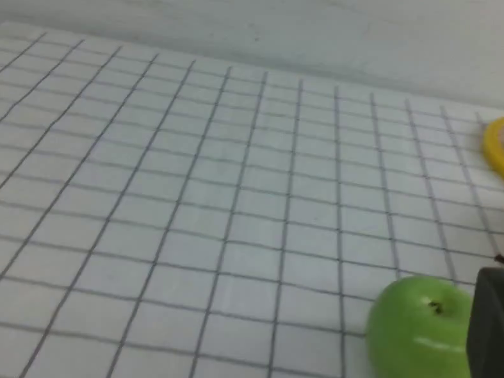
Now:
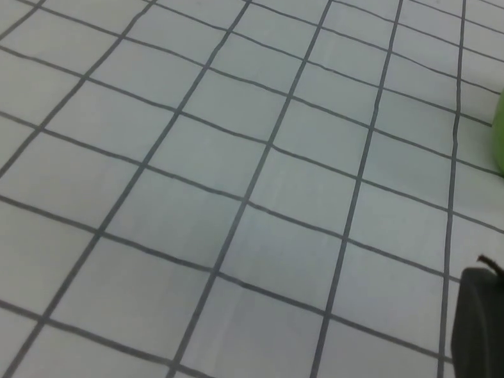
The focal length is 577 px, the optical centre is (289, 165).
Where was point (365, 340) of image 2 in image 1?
out of view
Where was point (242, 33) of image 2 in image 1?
[150, 299]
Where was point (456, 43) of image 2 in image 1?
[336, 257]
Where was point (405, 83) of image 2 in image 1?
[296, 312]
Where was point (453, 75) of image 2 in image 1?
[336, 292]
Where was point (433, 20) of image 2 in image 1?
[315, 239]
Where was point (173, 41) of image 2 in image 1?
[90, 325]
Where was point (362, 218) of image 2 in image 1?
out of view
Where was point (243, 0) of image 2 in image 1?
[149, 263]
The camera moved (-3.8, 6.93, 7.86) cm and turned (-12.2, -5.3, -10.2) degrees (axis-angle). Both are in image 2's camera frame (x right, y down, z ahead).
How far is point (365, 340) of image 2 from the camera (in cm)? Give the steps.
Match in image 1: out of view, so can't triangulate
Estimated depth: about 23.0 cm
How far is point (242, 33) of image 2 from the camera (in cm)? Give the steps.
Match in image 1: (150, 299)
Lens distortion: small
With the camera's turn undone = (150, 299) rotated by (12.2, 5.3, 10.2) degrees = (198, 152)
Disparity in y = 152 - 33 = 119 px
Pixels from centre = 152 - 165 = -13 px
Depth = (focal length * move down - pixels from centre * move ahead) / disparity = (577 * 6.93 - (-13) * 7.86) / 119 = (3998.61 - (-102.18)) / 119 = 4100.79 / 119 = 34.5 cm
